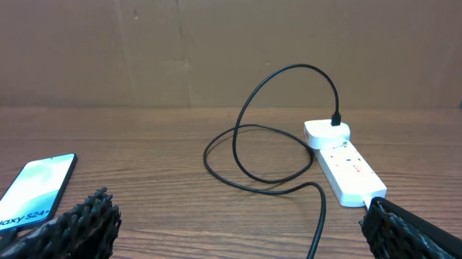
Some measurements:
Left of the end effector or right of it, where's the phone at <29, 202>?
=> Left.
How far is it, along the gripper's heading, from the fingertips to the phone at <29, 202>? Say it as you would aloud.
=> Seven inches.
